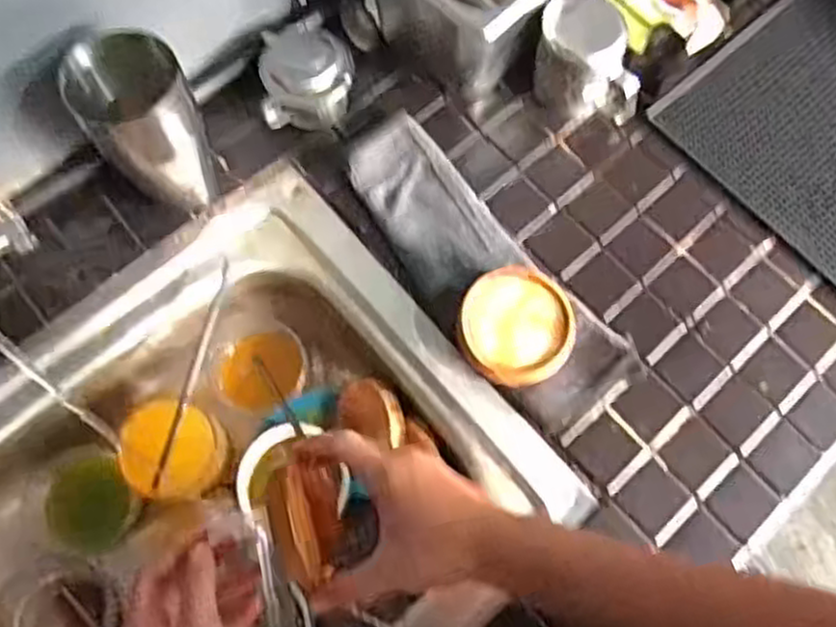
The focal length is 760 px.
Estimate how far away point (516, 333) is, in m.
0.60
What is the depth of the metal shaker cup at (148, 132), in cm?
61.7
